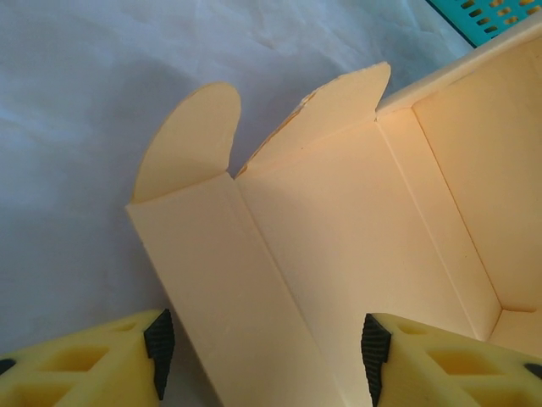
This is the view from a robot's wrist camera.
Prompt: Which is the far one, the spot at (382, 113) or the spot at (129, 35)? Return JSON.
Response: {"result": "spot at (382, 113)"}

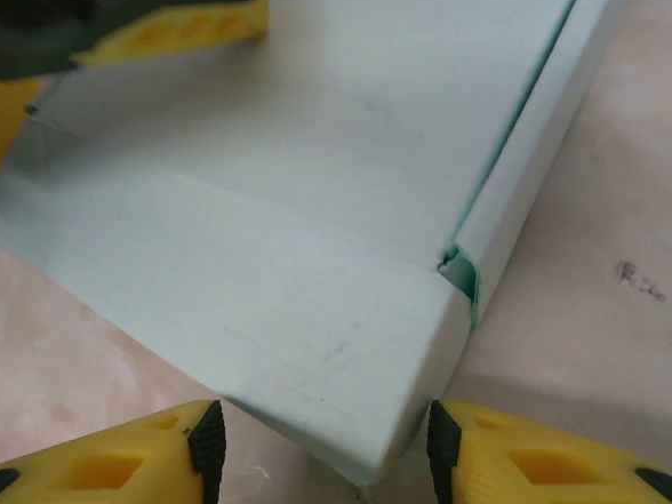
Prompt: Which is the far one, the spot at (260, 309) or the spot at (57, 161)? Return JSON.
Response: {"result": "spot at (57, 161)"}

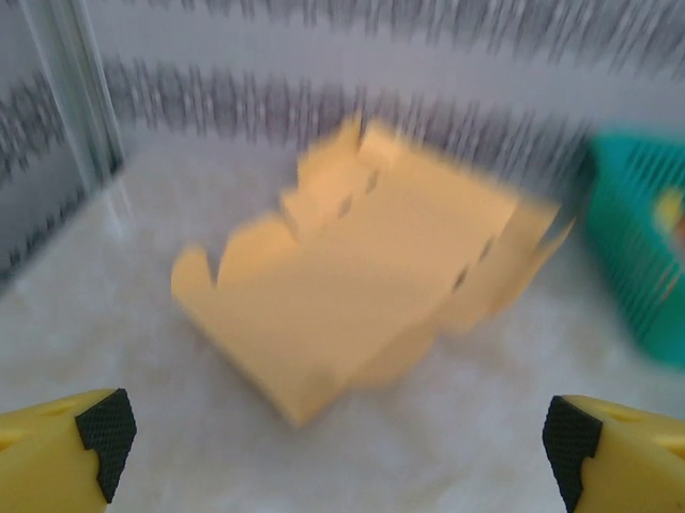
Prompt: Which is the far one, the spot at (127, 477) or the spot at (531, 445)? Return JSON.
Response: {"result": "spot at (531, 445)"}

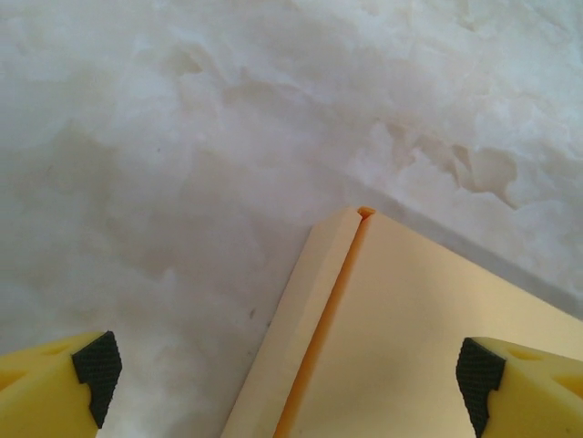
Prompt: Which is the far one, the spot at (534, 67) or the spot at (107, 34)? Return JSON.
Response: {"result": "spot at (534, 67)"}

